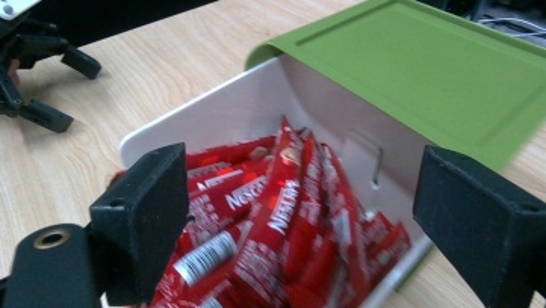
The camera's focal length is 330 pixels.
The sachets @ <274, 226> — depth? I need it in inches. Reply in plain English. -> The camera is 6.0 inches from the sachets @ <274, 226>.
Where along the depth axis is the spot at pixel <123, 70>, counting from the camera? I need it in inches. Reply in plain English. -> 16.4 inches or so.
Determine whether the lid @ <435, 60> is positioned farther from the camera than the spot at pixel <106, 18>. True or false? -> False.
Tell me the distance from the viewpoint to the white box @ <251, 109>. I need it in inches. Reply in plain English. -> Its depth is about 8.7 inches.
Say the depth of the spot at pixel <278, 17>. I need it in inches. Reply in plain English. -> I'd estimate 20.0 inches.
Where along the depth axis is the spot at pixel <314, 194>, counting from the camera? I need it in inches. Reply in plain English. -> About 7.3 inches.
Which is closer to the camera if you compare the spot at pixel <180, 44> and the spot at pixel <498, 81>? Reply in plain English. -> Looks like the spot at pixel <498, 81>.
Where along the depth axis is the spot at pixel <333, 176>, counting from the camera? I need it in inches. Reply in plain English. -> About 8.1 inches.
